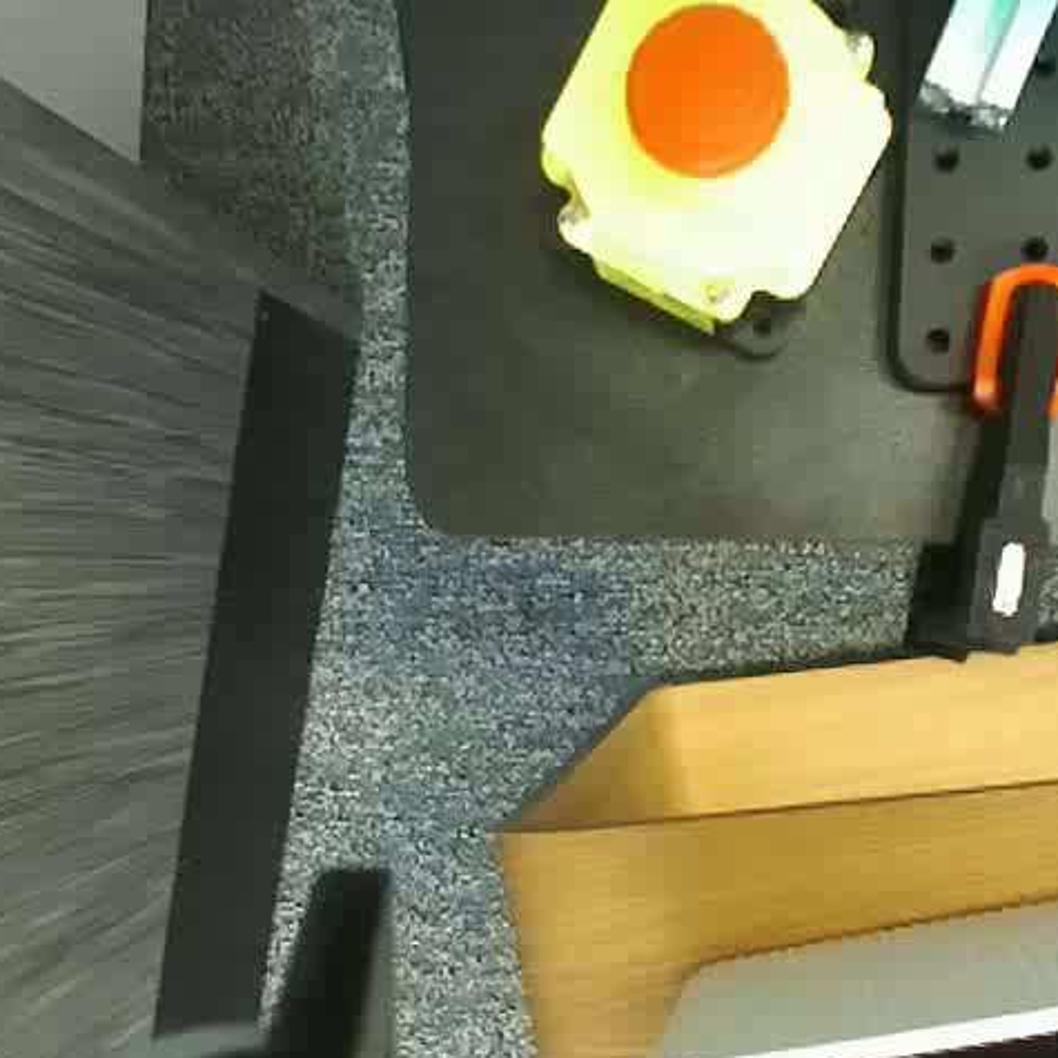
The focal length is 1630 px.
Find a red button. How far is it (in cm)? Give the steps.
Location: (711, 139)
Endpoints: (707, 5), (707, 177)
Span in pixels = 177 - 5 = 172 px
Physical span ≈ 4.6 cm
Depth = focal length * physical span / span in pixels = 1630 * 4.6 / 172 = 43.6 cm
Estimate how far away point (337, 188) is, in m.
1.317
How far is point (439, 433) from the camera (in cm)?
50.5
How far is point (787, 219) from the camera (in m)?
0.460
